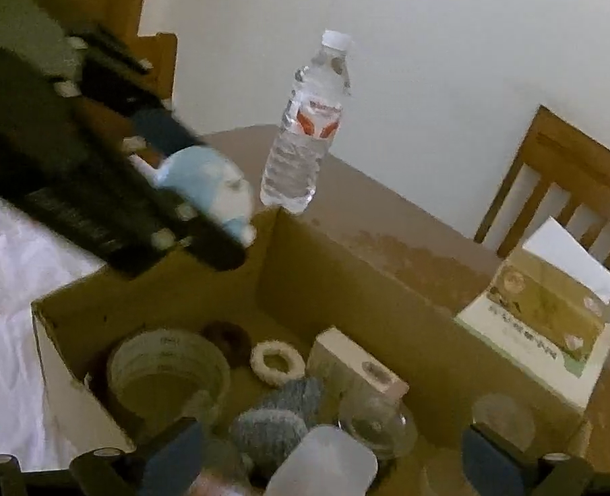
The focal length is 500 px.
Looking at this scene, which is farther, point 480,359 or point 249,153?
point 249,153

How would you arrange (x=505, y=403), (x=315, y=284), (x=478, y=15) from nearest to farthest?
(x=505, y=403), (x=315, y=284), (x=478, y=15)

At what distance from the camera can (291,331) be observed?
43.1 cm

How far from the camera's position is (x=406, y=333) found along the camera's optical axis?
357 mm

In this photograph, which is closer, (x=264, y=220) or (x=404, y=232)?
(x=264, y=220)

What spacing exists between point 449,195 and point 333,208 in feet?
2.709

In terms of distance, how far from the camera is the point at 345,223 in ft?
2.051

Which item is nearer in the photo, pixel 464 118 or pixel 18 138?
pixel 18 138

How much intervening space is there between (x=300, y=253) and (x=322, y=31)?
4.207 ft

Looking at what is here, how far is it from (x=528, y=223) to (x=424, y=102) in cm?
44.2

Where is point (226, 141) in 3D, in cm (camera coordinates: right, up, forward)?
(-11.8, 16.2, 74.0)

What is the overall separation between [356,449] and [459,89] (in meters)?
1.216

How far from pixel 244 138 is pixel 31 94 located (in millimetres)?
658

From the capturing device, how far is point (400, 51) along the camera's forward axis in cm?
134.4

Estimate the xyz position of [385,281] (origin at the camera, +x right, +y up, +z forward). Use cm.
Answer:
(5.7, -2.4, 35.7)

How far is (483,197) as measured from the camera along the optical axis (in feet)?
4.317

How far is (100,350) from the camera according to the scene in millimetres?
311

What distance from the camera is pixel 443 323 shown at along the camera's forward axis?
1.099ft

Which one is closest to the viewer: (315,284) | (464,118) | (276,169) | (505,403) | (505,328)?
(505,403)

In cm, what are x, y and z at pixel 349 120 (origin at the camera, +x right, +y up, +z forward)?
(13.3, 39.4, 151.6)

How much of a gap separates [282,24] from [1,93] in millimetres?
1618

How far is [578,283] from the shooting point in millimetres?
495

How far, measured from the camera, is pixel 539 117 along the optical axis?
113.0 cm
